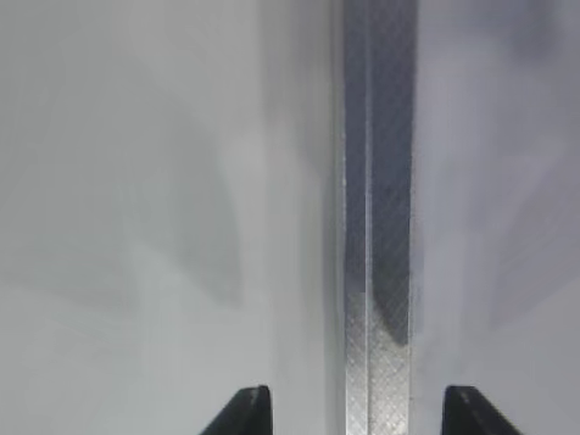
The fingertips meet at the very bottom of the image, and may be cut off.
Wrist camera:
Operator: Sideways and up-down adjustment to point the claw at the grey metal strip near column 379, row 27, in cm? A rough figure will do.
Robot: 0 right and 8 up
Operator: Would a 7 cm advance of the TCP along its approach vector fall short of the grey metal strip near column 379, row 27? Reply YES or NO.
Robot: NO
